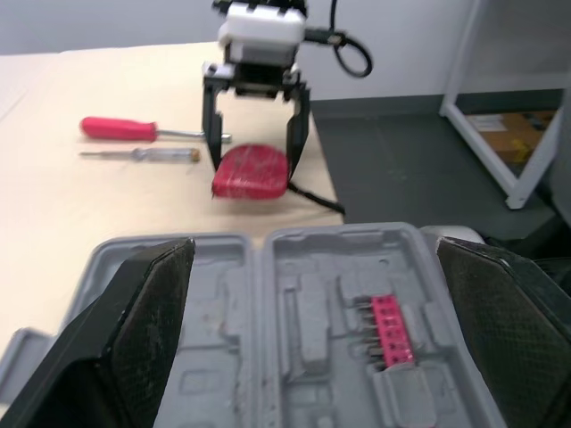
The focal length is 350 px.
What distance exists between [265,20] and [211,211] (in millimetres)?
168

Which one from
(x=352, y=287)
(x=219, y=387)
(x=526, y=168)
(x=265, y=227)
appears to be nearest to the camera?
(x=219, y=387)

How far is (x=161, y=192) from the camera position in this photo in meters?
0.336

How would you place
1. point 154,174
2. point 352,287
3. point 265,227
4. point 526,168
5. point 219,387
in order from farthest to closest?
point 526,168 → point 154,174 → point 265,227 → point 352,287 → point 219,387

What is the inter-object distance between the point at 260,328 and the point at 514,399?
16.1cm

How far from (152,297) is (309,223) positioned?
0.237 m

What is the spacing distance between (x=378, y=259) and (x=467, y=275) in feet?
0.598

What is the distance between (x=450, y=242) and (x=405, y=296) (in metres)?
0.155

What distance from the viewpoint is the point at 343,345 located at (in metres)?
0.216

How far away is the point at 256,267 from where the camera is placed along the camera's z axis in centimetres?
24.7

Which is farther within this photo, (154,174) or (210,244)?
(154,174)

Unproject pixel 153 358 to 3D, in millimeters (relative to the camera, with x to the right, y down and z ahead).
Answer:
(-27, 28, 69)

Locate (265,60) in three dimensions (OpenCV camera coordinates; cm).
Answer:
(-1.6, -10.2, 23.0)

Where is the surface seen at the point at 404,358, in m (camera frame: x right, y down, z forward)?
(0.067, 0.083, 0.202)

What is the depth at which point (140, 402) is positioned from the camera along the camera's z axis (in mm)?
64

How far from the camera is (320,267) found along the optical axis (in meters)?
0.261

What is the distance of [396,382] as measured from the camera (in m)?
0.191

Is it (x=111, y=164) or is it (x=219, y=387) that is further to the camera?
(x=111, y=164)

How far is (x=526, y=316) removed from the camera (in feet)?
0.213

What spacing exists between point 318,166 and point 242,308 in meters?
0.178

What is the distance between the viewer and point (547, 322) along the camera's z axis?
0.198ft

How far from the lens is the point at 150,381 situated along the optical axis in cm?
6.8

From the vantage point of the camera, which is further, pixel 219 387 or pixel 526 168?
pixel 526 168
